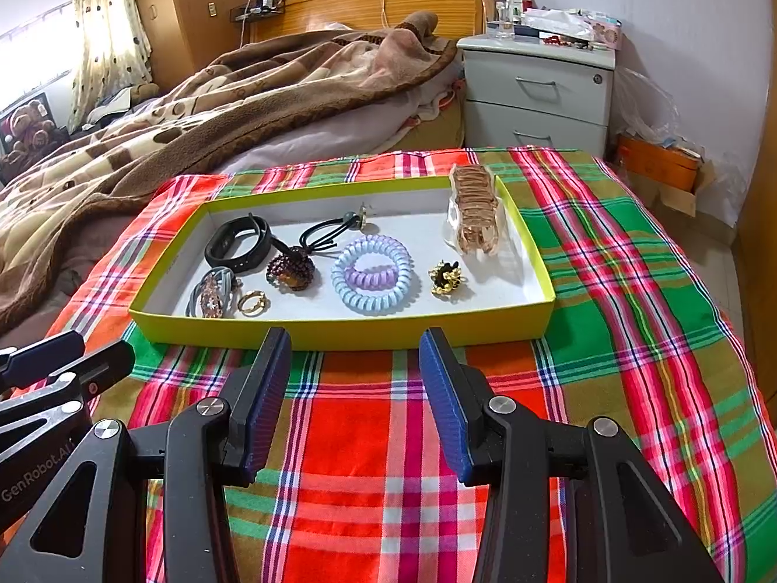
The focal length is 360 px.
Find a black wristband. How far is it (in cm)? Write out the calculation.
Location: (217, 246)
Opposite edges: (205, 257), (271, 234)
Apparent span = √((271 - 205)² + (257 - 234)²) = 70 px
True span ≈ 5.9 cm
Depth = focal length · true span / apparent span = 360 · 5.9 / 70 = 30.3 cm
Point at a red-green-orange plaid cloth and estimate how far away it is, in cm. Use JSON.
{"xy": [356, 515], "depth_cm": 13.1}
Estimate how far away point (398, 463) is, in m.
0.149
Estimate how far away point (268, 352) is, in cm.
10.1
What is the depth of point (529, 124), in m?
0.772
